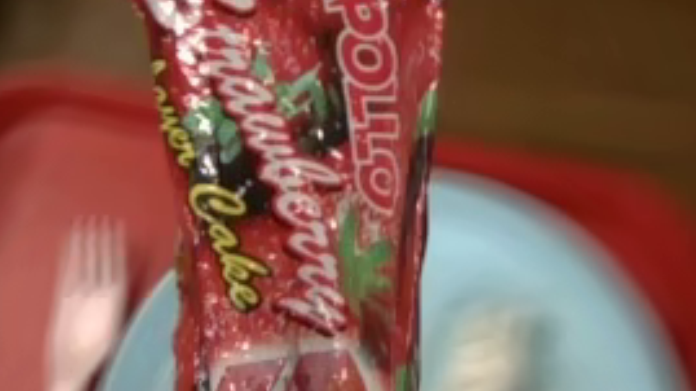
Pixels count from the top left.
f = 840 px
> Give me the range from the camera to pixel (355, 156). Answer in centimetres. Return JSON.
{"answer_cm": 10.2}
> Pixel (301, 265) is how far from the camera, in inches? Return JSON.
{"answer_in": 4.2}
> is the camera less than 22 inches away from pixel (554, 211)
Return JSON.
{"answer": true}
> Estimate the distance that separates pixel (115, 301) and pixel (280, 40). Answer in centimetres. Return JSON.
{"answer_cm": 21.7}
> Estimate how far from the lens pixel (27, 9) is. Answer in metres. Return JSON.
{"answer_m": 0.363}
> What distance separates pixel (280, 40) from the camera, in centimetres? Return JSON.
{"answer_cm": 10.2}
